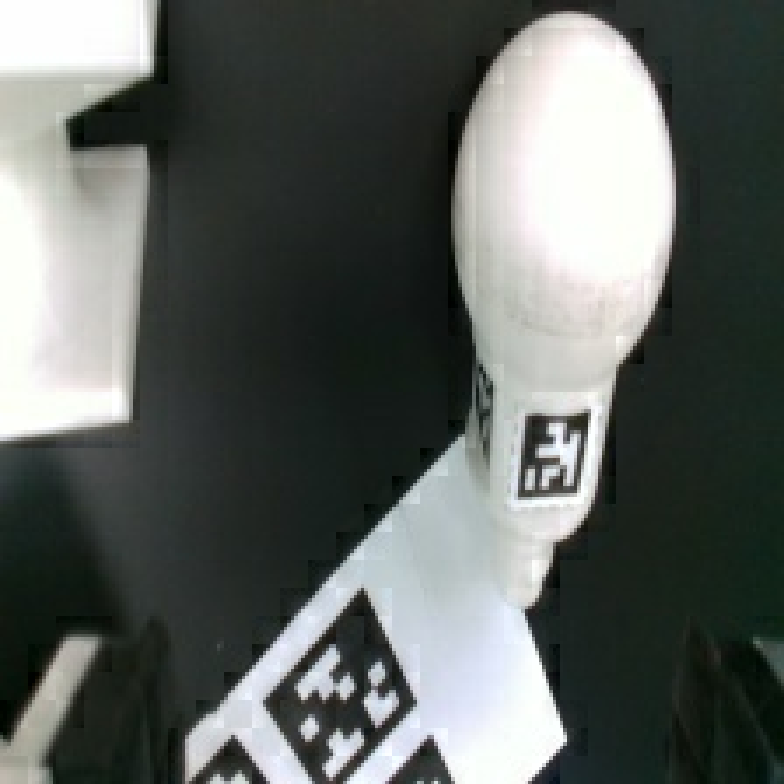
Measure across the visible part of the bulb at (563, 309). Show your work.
Actual size: about 4.5 cm
Opposite edges: (470, 309), (649, 309)
Size in the image = 649 - 470 = 179 px
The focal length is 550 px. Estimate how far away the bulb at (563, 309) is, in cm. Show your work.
Depth = focal length * actual size / size in the image = 550 * 4.5 / 179 = 13.8 cm
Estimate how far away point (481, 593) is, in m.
0.239
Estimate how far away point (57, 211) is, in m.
0.117
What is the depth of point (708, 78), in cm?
20.0
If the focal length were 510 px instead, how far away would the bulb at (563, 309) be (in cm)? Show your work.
Depth = focal length * actual size / size in the image = 510 * 4.5 / 179 = 12.8 cm
